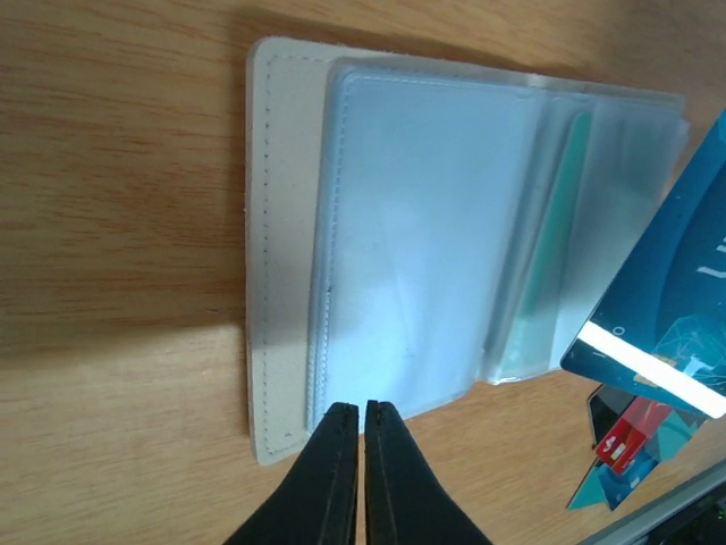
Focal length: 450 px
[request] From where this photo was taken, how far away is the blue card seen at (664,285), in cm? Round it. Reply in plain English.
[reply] The distance between the lens and the blue card seen at (664,285) is 12 centimetres.
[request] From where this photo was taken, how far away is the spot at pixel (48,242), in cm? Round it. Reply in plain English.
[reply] The distance between the lens and the spot at pixel (48,242) is 8 centimetres.
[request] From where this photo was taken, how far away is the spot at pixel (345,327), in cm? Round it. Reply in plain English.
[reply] The distance between the lens and the spot at pixel (345,327) is 12 centimetres.
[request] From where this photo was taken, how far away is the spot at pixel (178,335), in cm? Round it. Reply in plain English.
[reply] The distance between the lens and the spot at pixel (178,335) is 10 centimetres.
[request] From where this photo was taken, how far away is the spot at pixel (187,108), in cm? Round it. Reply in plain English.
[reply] The distance between the lens and the spot at pixel (187,108) is 8 centimetres.
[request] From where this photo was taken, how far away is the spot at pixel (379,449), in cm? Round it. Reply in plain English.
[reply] The distance between the lens and the spot at pixel (379,449) is 7 centimetres.
